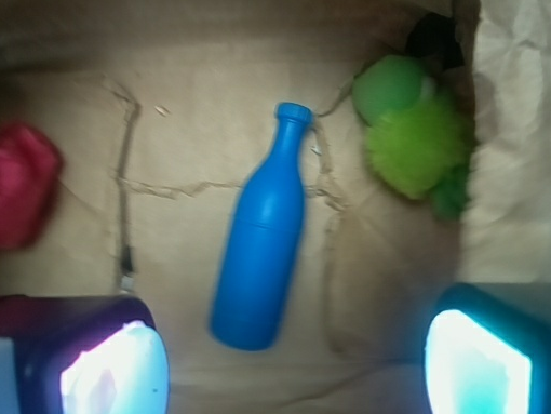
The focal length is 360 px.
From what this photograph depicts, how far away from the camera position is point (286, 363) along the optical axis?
0.179m

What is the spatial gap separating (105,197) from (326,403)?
15.2cm

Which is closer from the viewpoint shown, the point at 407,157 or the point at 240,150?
the point at 407,157

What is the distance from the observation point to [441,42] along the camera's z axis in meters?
0.145

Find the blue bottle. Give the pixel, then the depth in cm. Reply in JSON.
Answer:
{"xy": [261, 248], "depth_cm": 15.5}

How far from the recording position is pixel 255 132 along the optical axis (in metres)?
0.179

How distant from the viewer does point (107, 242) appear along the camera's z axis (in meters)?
0.177

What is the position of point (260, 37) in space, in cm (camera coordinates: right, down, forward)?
(-0.8, -8.6, 17.6)

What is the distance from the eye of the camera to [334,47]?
177 mm

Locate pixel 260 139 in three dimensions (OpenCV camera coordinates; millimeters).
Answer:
(-7, -34, 179)

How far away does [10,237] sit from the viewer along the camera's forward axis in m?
0.154

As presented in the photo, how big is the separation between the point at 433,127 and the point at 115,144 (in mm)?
148

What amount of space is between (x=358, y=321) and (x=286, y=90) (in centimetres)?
12.2

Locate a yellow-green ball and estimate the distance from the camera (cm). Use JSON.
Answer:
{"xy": [415, 136], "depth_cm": 14.1}

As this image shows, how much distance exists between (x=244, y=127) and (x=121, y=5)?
0.260 feet

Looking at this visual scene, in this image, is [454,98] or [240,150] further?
[240,150]

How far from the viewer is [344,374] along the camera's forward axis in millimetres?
179

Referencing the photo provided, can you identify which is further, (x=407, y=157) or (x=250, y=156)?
(x=250, y=156)

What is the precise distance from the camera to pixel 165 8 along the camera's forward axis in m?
0.161
